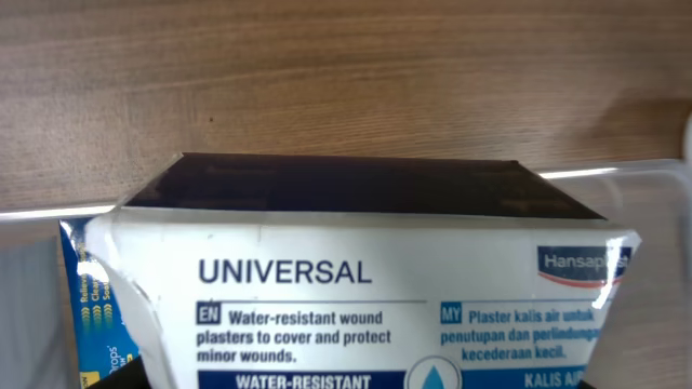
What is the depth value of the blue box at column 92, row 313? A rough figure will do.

~17 centimeters

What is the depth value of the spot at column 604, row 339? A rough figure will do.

~27 centimeters

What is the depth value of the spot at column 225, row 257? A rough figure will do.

~5 centimeters

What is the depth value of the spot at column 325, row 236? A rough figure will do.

~5 centimeters

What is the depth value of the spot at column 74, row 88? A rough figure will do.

~20 centimeters

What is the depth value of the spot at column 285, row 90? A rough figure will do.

~22 centimeters

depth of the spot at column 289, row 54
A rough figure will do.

~22 centimeters

